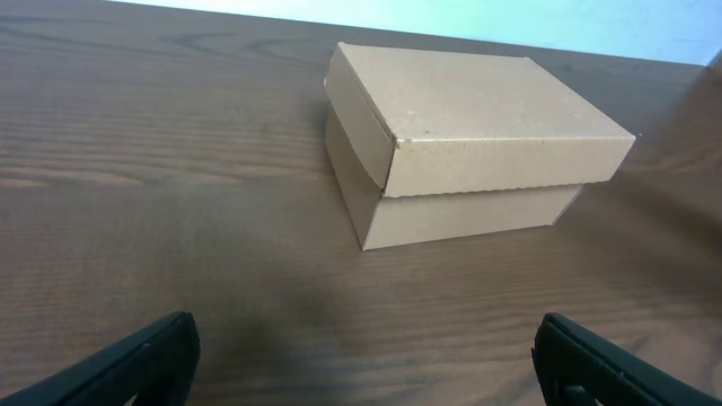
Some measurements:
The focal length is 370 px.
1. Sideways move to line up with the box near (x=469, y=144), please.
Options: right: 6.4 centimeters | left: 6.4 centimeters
right: 6.4 centimeters
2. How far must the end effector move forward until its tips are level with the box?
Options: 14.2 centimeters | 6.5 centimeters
14.2 centimeters
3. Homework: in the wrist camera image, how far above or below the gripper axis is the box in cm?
up: 0.7 centimeters
